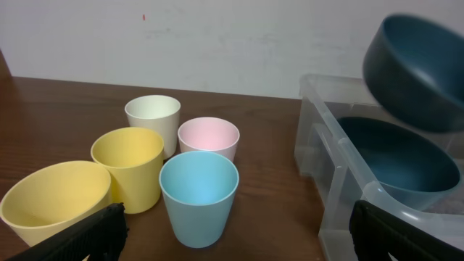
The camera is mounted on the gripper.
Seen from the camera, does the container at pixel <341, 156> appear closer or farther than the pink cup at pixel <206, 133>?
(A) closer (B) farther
(A)

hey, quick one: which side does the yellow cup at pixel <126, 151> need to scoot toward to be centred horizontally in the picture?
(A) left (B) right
(B)

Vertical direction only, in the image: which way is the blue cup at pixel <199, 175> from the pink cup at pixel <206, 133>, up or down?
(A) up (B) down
(B)

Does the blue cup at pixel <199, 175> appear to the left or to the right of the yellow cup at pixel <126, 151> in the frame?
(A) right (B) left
(A)

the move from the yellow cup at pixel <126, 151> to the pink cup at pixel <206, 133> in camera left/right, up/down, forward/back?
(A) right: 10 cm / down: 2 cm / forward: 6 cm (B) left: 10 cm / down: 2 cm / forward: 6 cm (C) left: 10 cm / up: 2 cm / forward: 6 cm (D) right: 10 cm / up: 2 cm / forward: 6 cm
(D)

